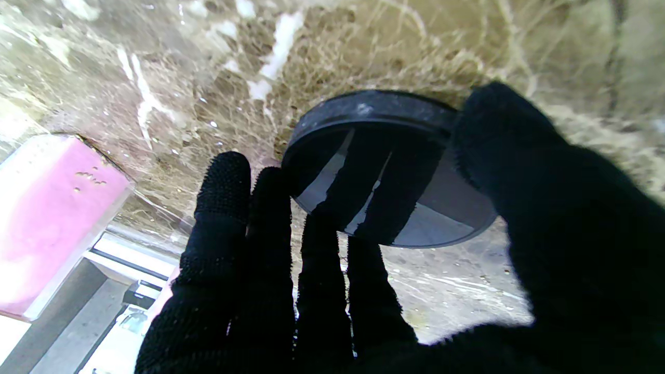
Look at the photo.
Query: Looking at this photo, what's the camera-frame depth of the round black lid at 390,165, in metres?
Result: 0.105 metres
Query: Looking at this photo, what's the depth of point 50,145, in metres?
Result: 0.181 metres
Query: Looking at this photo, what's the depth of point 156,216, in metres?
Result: 0.275 metres
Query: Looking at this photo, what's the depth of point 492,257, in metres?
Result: 0.154 metres
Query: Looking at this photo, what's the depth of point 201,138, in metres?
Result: 0.146 metres
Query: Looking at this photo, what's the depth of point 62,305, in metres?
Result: 0.466 metres
